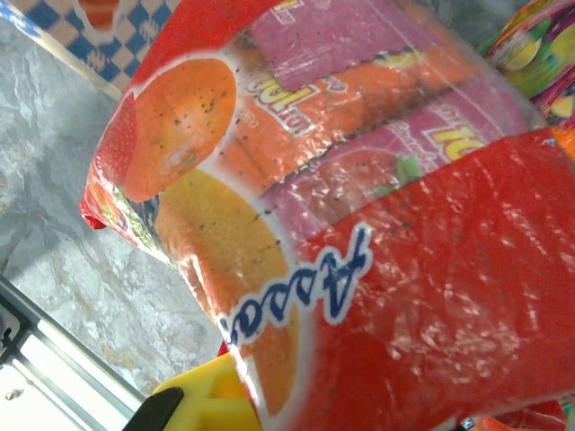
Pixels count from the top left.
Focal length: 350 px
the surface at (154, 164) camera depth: 7.8 centimeters
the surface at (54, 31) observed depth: 17.2 centimeters
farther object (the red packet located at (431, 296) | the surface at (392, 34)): The surface at (392, 34)
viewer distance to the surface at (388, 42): 7.4 centimeters
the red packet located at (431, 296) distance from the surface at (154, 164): 6.2 centimeters
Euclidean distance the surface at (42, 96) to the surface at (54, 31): 28.6 centimeters
